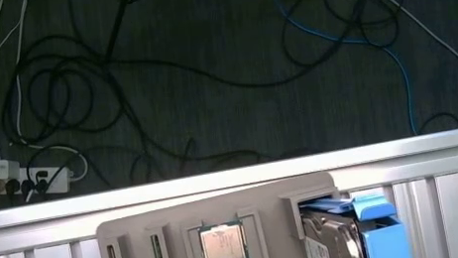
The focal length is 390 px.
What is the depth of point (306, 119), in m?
1.150
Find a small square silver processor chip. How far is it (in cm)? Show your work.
Pixel: (223, 242)
Edge pixels: (203, 249), (245, 242)
Apparent size = √((245 - 203)² + (249 - 242)²) = 43 px
Real size ≈ 3.5 cm
Depth = focal length · real size / apparent size = 390 · 3.5 / 43 = 31.7 cm
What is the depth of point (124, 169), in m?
1.133
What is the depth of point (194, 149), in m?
1.139
